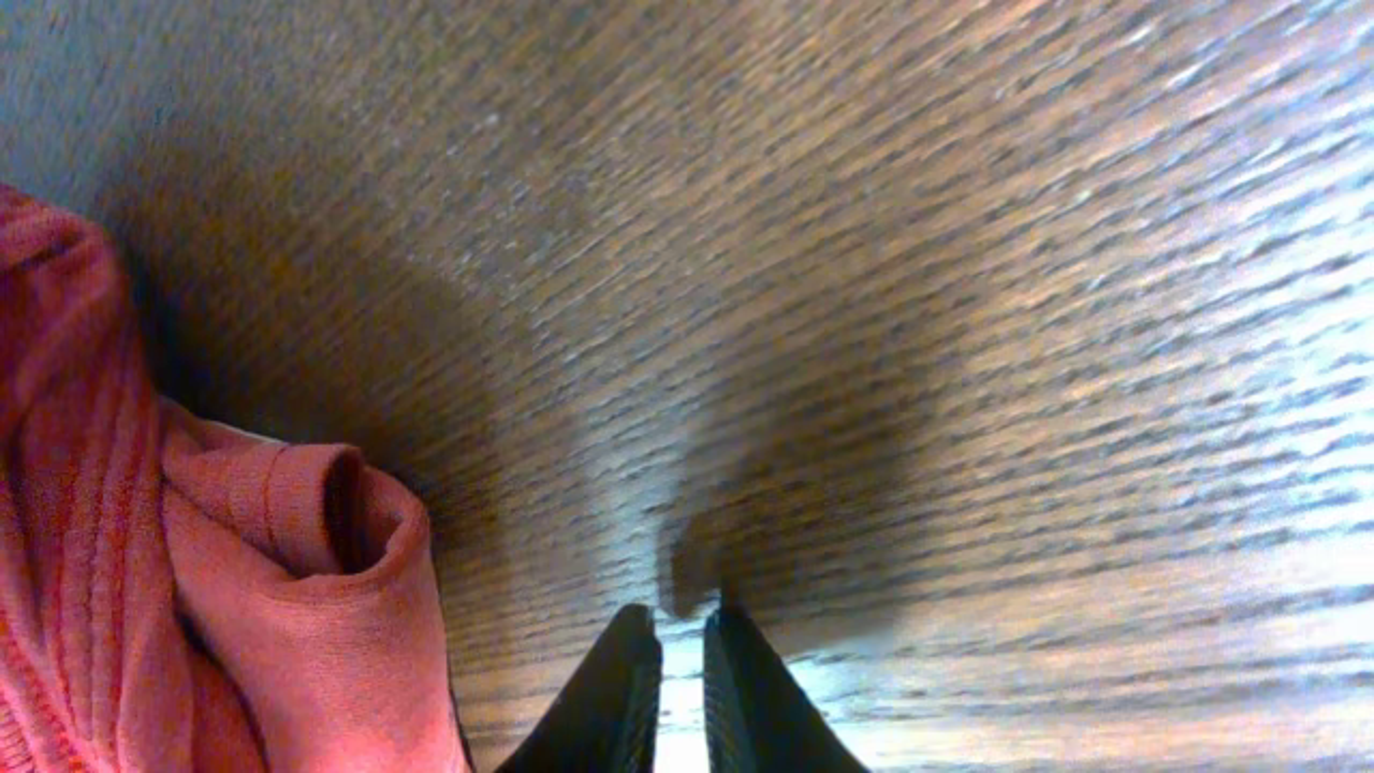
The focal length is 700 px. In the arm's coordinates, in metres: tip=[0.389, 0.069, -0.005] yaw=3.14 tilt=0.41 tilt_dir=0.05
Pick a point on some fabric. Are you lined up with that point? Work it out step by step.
Fabric: at (222, 625)
Where the gripper would land: (692, 617)
Error right in the picture ≈ -0.062 m
Error up in the picture ≈ -0.003 m
Picture right, in the arm's axes = (cos(yaw), sin(yaw)) = (cos(3.14), sin(3.14)) = (-1.000, 0.002)
Picture up, in the arm's axes = (-sin(yaw), cos(yaw)) = (-0.002, -1.000)
Move = error right × picture right + error up × picture up = -0.062 × (-1.000, 0.002) + (-0.003) × (-0.002, -1.000) = (0.062, 0.003) m
New position = tip + move = (0.389, 0.069) + (0.062, 0.003) = (0.451, 0.072) m
Distance to move = √(0.062² + 0.003²) = 0.062 m
Lined up (within 0.02 m)? 0.062 ≥ 0.02, so no
